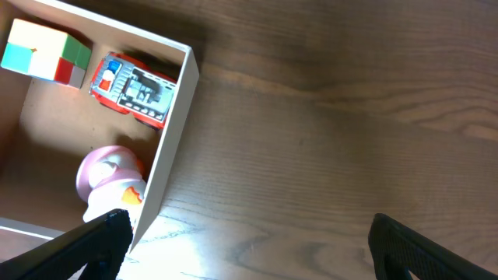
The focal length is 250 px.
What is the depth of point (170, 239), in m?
0.313
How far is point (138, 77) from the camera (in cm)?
25.0
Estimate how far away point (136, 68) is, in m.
0.250
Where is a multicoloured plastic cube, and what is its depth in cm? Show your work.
Pixel: (45, 54)
Opposite edges: (40, 77), (54, 30)
Span in pixels = sqrt((54 - 40)^2 + (77 - 30)^2) = 49 px
Actual span ≈ 4.8 cm
Distance from the camera = focal length * actual span / span in pixels = 250 * 4.8 / 49 = 24.5 cm
